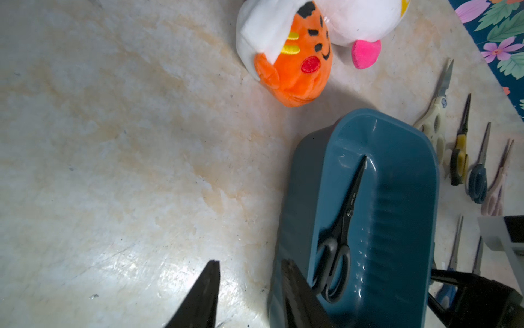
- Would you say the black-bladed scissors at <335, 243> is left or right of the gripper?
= right
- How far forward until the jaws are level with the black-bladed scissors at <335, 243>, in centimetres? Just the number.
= 9.0
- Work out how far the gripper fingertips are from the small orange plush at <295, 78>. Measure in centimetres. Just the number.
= 13.0
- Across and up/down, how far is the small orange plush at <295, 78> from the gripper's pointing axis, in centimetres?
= right by 3.4, then up by 8.0
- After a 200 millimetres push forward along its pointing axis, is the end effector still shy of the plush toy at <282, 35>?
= no
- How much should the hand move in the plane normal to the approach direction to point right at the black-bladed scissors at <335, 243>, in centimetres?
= right by 9.7, then down by 8.5
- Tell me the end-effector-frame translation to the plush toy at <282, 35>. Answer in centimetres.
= right by 2.1, then up by 10.6, then forward by 9.4
